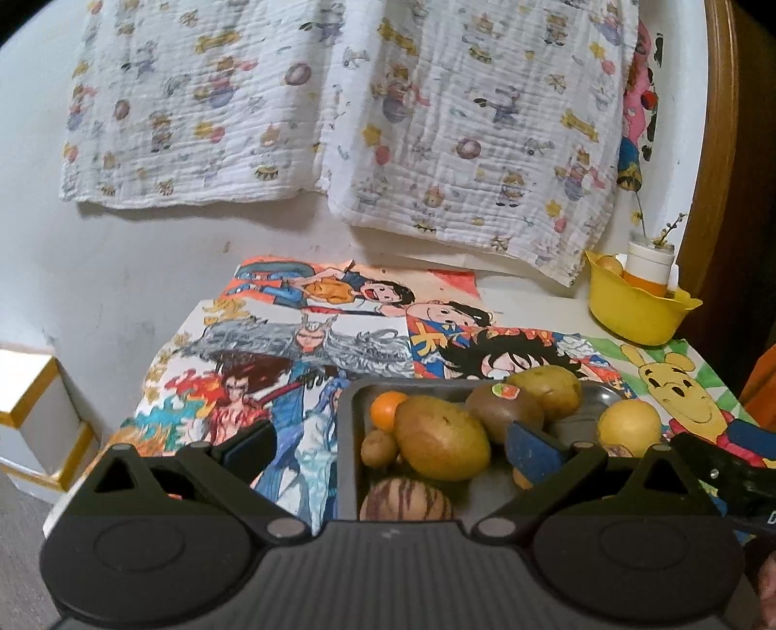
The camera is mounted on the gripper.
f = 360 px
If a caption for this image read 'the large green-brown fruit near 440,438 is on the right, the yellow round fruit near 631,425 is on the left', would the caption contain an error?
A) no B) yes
B) yes
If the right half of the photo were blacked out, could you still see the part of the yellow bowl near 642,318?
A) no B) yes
A) no
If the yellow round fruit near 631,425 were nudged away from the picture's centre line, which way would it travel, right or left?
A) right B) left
A) right
